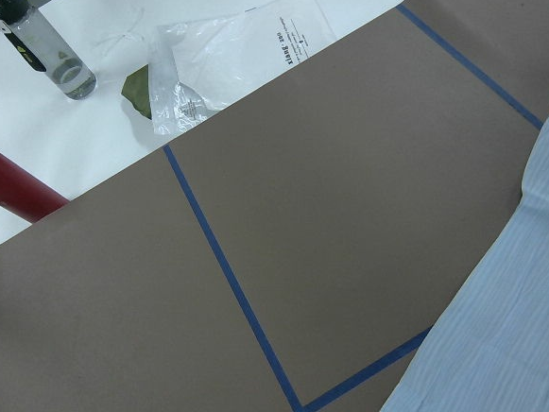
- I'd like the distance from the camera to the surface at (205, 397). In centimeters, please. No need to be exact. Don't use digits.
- Forty-seven centimetres.
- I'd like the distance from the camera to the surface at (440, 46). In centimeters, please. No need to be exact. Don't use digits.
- Sixty centimetres.
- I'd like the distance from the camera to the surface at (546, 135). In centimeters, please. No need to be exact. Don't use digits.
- Fifty centimetres.
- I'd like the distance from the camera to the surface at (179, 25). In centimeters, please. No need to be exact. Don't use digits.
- Eighty-eight centimetres.
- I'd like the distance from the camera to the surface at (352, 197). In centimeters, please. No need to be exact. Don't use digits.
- Fifty-three centimetres.
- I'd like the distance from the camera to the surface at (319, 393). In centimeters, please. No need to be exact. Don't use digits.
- Forty-four centimetres.
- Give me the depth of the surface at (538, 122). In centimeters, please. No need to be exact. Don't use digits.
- Fifty-one centimetres.
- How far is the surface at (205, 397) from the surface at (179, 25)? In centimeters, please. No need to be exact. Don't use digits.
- Seventy-one centimetres.
